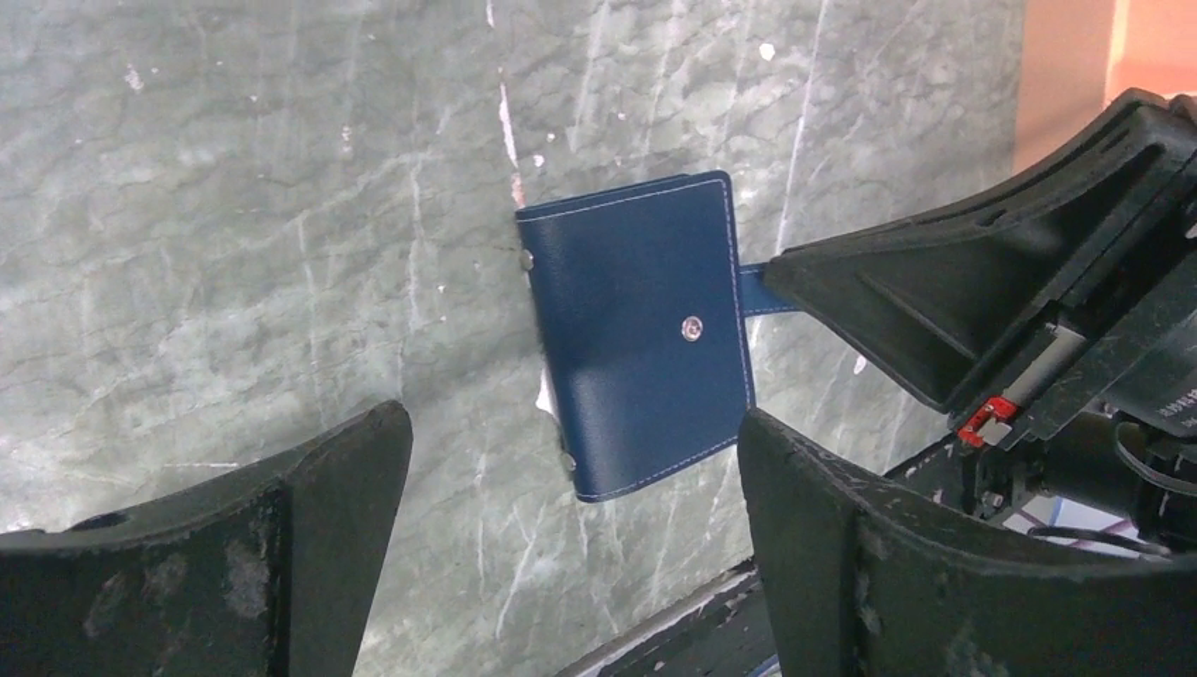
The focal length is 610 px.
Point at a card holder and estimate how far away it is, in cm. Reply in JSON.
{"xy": [645, 292], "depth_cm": 20.7}
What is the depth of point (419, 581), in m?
0.202
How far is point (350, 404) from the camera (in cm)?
18.0
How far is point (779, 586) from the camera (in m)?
0.114
